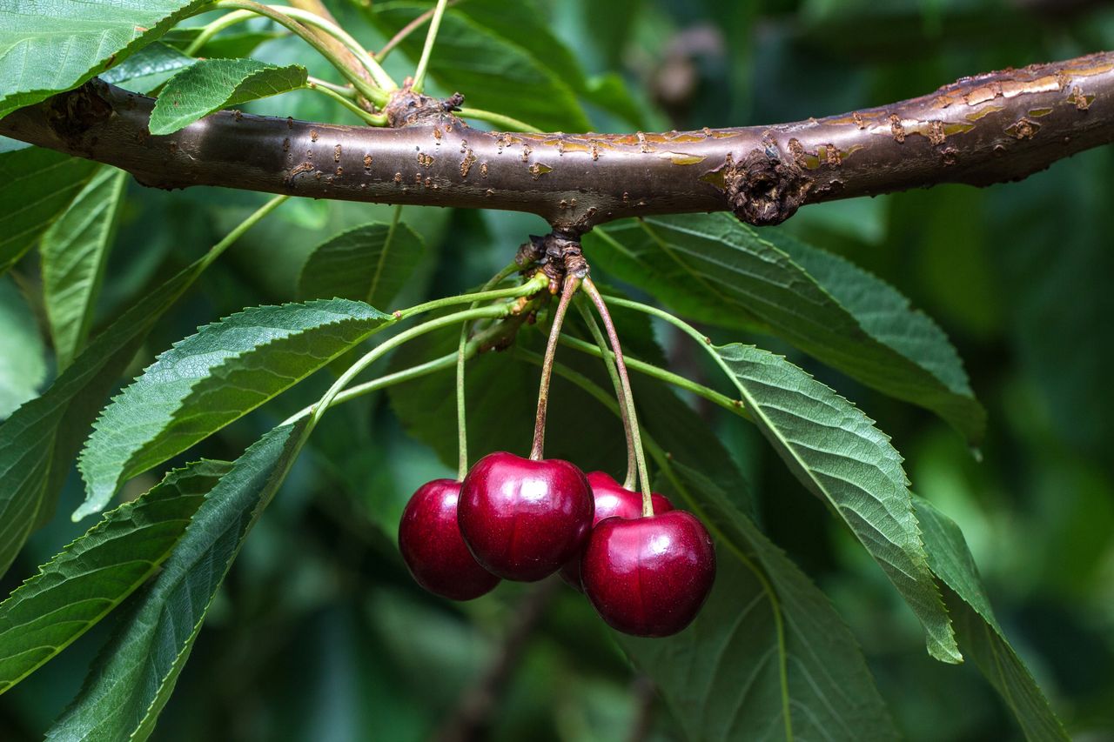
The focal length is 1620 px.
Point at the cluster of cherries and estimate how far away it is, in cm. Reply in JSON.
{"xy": [561, 540], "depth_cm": 28.2}
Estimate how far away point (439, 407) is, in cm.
36.1
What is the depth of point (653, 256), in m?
0.356
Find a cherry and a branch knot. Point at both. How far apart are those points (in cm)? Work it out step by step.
Cherry: at (648, 571), depth ≈ 28.1 cm
Branch knot: at (766, 187), depth ≈ 30.6 cm
Gap across the image ≈ 7.3 cm
Depth gap = 30.6 - 28.1 = 2.5 cm
Straight-line distance = √(gap across the image² + depth gap²) = √(7.3² + 2.5²) = 7.7 cm
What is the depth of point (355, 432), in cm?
44.3
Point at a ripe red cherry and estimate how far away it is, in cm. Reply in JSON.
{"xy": [524, 515], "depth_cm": 27.8}
